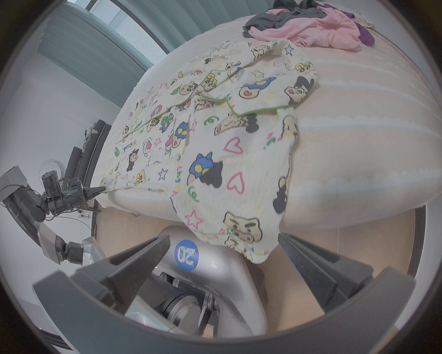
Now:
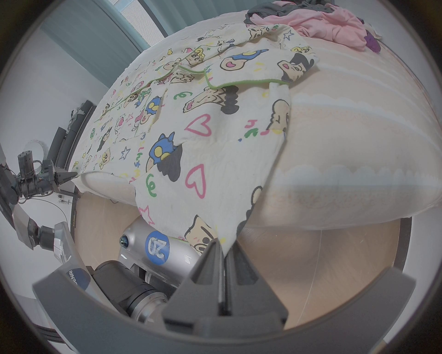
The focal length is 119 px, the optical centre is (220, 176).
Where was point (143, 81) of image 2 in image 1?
[160, 105]
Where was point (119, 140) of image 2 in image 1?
[152, 162]
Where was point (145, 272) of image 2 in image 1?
[173, 278]
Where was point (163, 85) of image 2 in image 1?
[185, 111]
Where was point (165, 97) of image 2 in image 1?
[192, 122]
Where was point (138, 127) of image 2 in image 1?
[171, 150]
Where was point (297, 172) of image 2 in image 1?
[307, 182]
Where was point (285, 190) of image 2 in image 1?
[299, 197]
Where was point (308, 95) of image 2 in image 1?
[312, 117]
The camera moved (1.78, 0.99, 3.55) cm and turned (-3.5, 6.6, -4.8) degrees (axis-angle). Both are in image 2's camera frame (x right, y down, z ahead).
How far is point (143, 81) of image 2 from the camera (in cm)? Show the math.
Match in image 1: (160, 105)
Lens distortion: too large to triangulate
Depth ≈ 22.0 cm
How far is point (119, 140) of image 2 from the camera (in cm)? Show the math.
Match in image 1: (152, 162)
Lens distortion: too large to triangulate
Depth ≈ 16.6 cm
